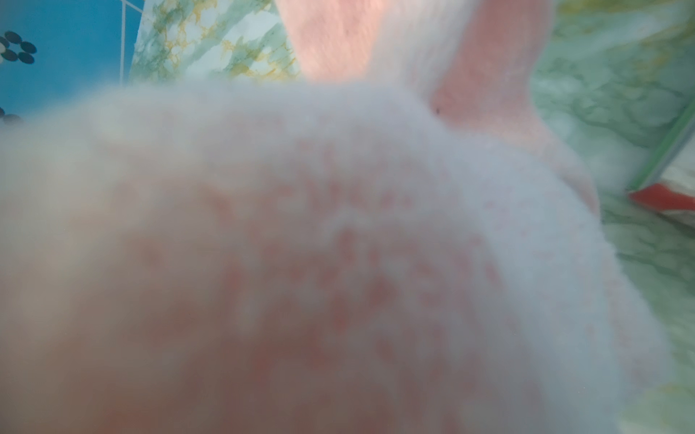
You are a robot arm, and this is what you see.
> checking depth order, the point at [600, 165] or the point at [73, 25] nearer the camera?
The point at [600, 165].
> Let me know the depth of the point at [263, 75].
23.9 cm.
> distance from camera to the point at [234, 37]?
26.8 cm.
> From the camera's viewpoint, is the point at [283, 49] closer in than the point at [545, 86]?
No.
